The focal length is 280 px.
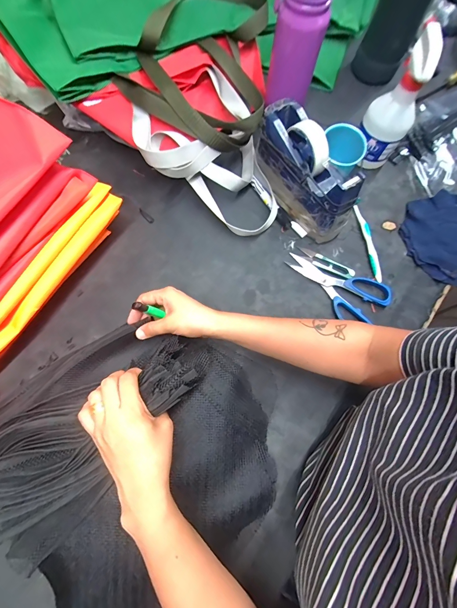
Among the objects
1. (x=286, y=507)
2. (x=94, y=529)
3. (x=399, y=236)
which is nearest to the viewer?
(x=94, y=529)

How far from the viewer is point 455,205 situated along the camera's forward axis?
19.81 inches

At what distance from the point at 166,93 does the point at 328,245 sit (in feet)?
1.163

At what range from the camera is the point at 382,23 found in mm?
615

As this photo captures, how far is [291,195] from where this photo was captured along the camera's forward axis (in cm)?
46.7

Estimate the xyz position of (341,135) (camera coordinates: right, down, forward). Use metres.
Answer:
(0.190, -0.284, 0.469)

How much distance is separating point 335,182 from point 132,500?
482 millimetres

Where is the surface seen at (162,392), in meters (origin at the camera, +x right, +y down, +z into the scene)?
(-0.071, 0.096, 0.300)

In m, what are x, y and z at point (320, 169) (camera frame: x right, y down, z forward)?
(0.140, -0.205, 0.425)

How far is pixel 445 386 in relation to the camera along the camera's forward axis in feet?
0.725

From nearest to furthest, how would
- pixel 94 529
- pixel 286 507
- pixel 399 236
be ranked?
pixel 94 529 < pixel 286 507 < pixel 399 236

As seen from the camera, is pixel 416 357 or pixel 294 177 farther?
pixel 294 177

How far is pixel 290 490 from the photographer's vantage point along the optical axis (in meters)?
0.378

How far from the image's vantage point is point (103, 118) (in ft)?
1.511

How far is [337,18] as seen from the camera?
0.596m

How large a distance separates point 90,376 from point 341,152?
0.555 meters

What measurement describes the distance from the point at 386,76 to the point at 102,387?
81.3cm

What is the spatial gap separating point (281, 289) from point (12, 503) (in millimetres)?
443

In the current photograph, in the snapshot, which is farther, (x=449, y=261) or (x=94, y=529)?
(x=449, y=261)

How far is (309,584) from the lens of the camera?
0.710 feet

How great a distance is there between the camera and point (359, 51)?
600mm

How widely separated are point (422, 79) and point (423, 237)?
9.16 inches

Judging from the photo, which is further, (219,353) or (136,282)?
(136,282)
